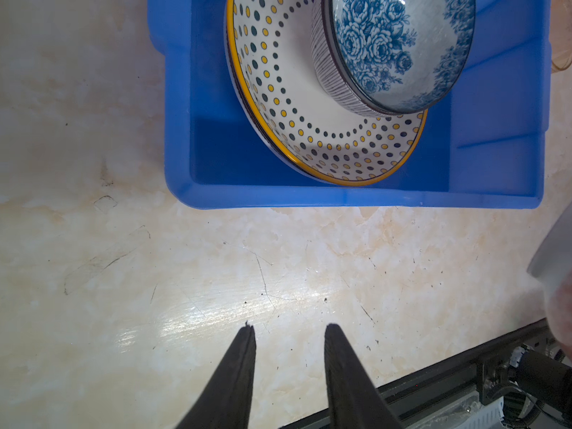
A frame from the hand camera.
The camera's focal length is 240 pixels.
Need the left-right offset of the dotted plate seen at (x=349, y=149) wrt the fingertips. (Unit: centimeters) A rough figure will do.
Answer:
right by 6 centimeters
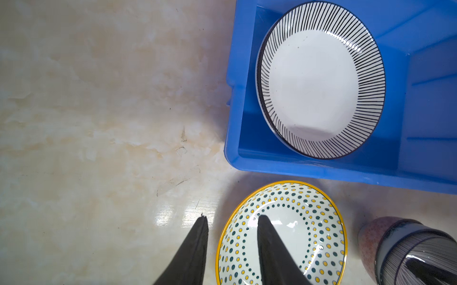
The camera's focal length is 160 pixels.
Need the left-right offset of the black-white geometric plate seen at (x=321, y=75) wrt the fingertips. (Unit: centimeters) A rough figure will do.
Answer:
right by 14 centimeters
